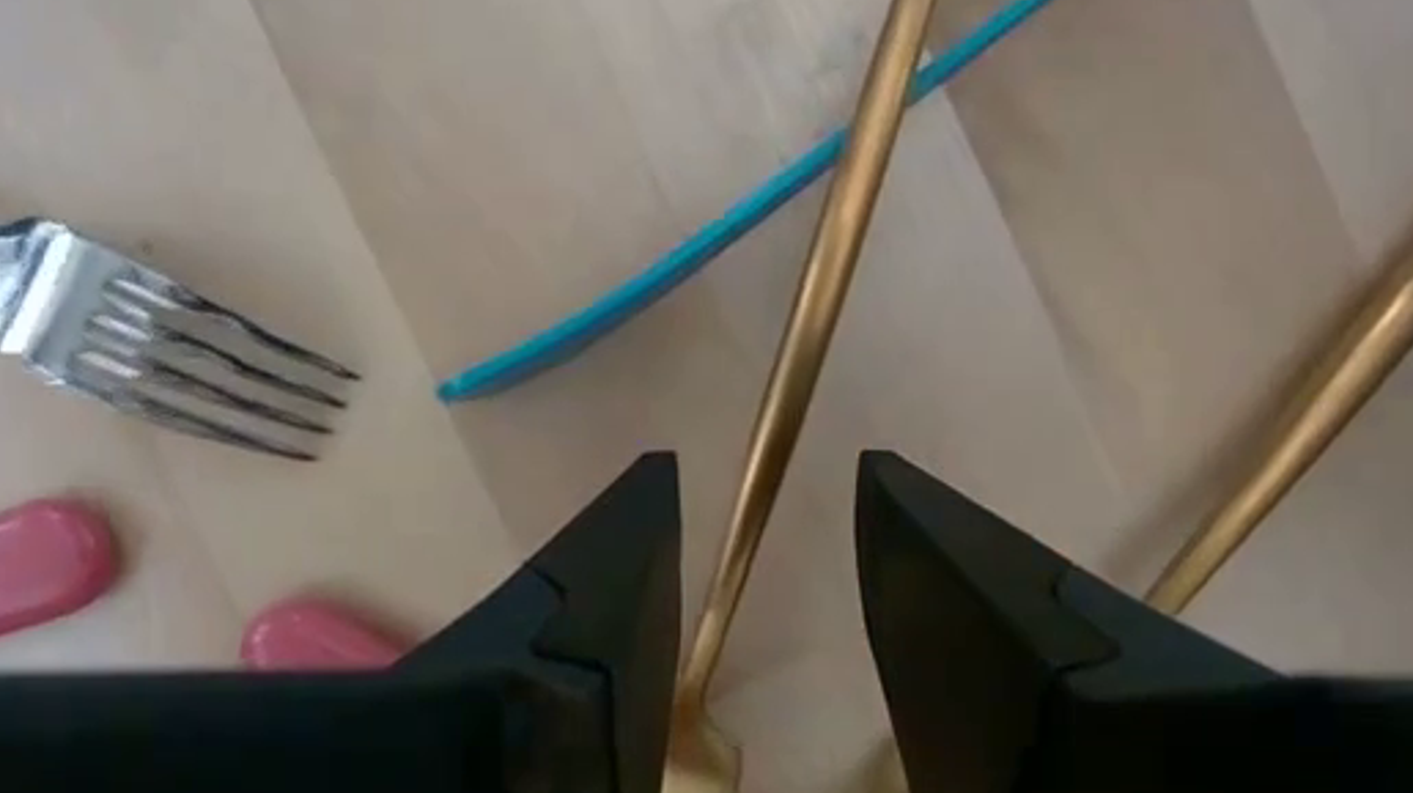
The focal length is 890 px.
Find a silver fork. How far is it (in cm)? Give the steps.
Pixel: (105, 325)
Opposite edges: (24, 361), (85, 238)
Size in the image = sqrt((85 - 24)**2 + (361 - 238)**2) = 137 px
Real size ~ 2.0 cm
Depth = focal length * real size / size in the image = 890 * 2.0 / 137 = 13.0 cm
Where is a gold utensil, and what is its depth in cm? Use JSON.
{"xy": [701, 775], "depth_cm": 14.3}
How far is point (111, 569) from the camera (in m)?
0.145
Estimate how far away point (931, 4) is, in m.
0.135
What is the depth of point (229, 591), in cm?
14.6
